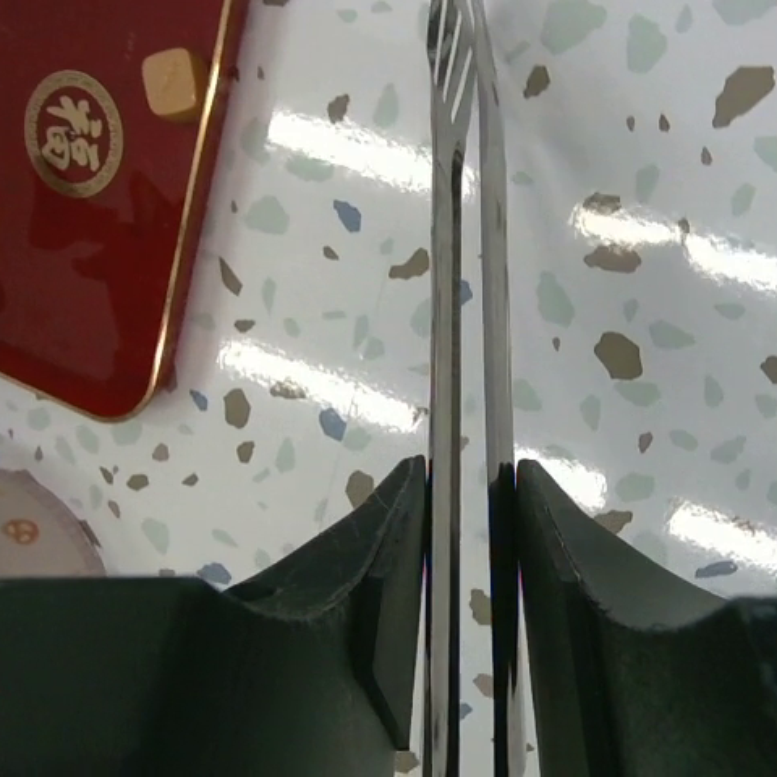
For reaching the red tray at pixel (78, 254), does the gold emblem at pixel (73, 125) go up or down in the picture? Down.
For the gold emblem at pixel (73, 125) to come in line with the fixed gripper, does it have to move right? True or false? True.
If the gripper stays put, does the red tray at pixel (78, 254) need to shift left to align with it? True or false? False.
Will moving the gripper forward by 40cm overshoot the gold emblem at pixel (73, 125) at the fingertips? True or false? True.
